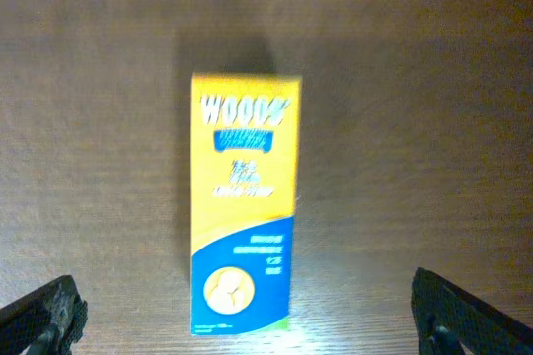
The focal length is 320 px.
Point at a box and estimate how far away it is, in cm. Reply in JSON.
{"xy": [245, 105], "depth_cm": 16.6}
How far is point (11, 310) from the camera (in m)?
0.07
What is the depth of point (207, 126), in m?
0.17
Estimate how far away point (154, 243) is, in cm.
21.4
